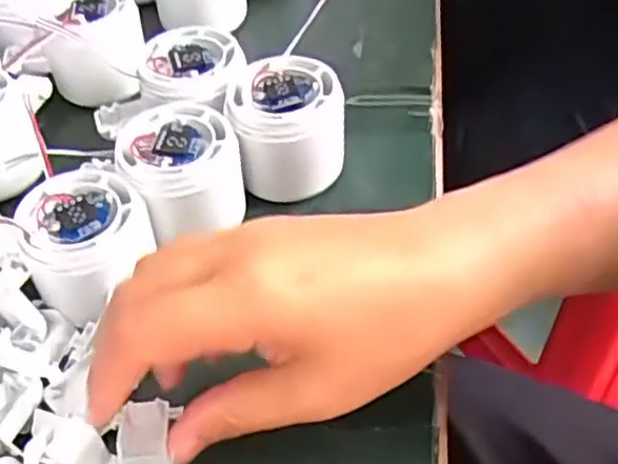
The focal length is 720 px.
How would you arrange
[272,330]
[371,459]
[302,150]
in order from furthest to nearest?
[302,150], [371,459], [272,330]

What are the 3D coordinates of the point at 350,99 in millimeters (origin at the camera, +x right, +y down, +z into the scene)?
(23, -76, 445)

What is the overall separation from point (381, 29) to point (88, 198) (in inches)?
9.56

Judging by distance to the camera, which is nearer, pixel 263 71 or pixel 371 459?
pixel 371 459

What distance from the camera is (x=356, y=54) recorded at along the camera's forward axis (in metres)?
0.479

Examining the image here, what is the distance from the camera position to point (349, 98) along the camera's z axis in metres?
0.446

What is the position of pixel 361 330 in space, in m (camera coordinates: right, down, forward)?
(0.017, 0.033, 0.236)

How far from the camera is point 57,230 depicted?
12.11 inches

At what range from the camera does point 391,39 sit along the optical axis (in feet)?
1.573

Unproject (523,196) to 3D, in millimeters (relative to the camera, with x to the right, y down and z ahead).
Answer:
(80, -12, 285)

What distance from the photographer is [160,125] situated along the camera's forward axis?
1.164 ft

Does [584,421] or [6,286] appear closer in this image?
[6,286]

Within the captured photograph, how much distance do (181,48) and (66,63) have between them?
82 millimetres

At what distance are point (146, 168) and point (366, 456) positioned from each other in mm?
161

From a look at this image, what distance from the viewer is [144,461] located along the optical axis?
0.271 meters

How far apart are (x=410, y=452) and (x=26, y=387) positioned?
15.7cm

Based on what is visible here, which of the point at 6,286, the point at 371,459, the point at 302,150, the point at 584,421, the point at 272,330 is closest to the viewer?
the point at 272,330

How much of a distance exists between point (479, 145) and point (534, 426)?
15.95 inches

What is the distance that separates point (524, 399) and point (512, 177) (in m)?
0.223

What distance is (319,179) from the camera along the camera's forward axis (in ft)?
1.236

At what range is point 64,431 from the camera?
274 mm

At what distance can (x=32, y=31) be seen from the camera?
1.401ft
